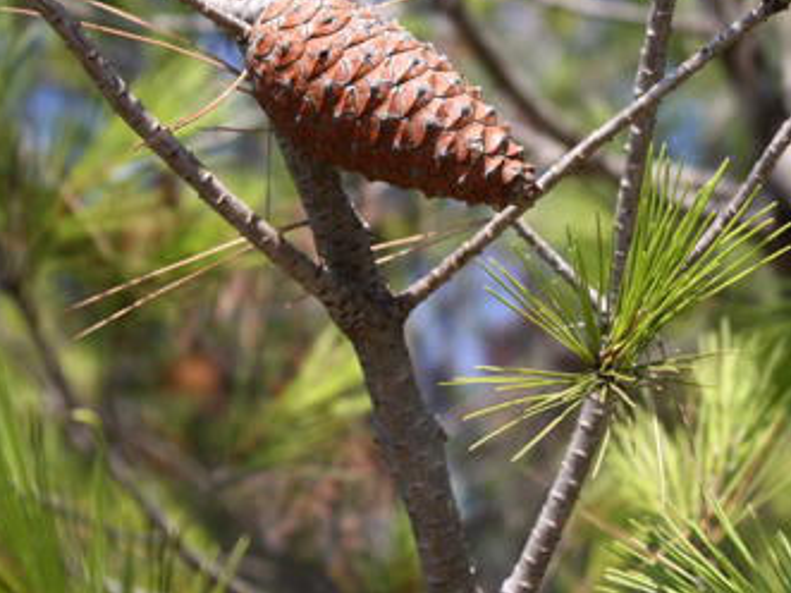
In the real world, the longest dimension of the pine cone located at (x=378, y=99) is about 0.084 m.
The real width of the pine cone located at (x=378, y=99) is roughly 0.039 m.
As far as I can tell, the bare branch located at (x=655, y=44) is 0.347 m from the camera.
Straight-line distance, the thin twig located at (x=706, y=60) to the bare branch located at (x=655, y=44): 0.033 m.
